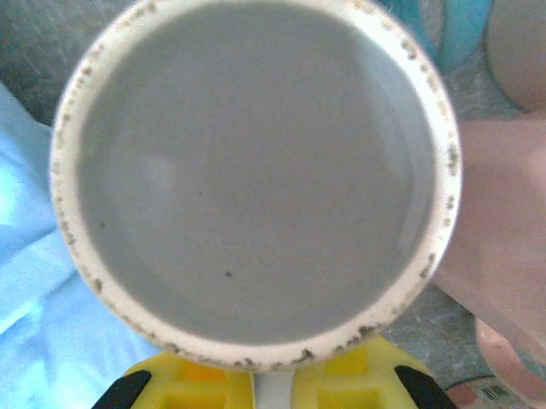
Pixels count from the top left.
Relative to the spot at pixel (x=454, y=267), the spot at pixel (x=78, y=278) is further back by 3 centimetres.
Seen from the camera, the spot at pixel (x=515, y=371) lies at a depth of 15 centimetres.
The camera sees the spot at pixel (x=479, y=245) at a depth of 9 centimetres.
